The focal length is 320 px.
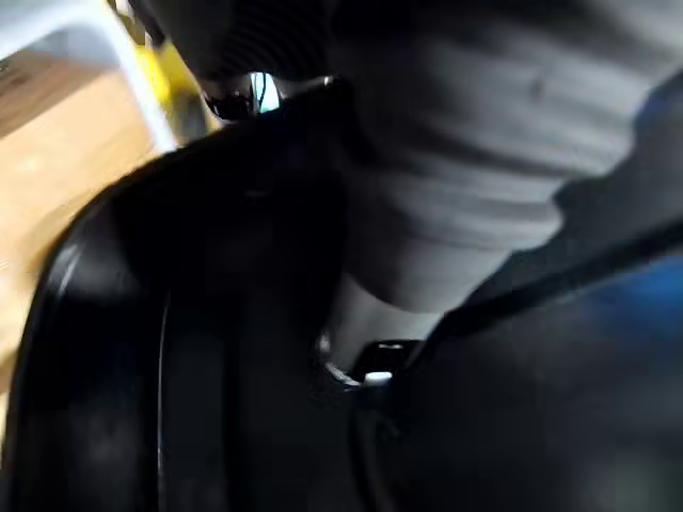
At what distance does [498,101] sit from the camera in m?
0.050

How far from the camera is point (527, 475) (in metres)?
0.113

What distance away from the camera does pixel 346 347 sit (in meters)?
0.103

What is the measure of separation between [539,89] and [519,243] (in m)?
0.030

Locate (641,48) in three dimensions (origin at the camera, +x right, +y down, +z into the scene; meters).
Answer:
(0.041, -0.031, 0.044)

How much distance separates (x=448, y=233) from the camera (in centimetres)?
6.6

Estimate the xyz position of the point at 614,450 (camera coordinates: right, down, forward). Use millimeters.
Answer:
(91, 63, 110)

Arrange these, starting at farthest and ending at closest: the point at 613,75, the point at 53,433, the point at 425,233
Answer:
the point at 53,433 → the point at 425,233 → the point at 613,75

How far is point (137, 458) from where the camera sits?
127mm

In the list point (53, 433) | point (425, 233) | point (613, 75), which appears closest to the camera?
point (613, 75)

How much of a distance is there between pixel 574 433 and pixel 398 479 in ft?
0.213

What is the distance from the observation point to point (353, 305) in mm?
91

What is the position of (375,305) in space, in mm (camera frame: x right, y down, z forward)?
(7, 11, 88)

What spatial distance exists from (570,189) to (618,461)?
95 mm

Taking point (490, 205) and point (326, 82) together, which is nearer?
point (490, 205)

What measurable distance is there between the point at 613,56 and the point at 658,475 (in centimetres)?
13.4

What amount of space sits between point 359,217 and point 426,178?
0.062ft

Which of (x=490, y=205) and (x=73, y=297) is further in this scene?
(x=73, y=297)

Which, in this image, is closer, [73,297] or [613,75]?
[613,75]

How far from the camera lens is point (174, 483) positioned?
0.429 ft

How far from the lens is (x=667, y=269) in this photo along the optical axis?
4.72 inches

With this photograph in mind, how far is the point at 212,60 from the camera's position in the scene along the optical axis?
92 mm
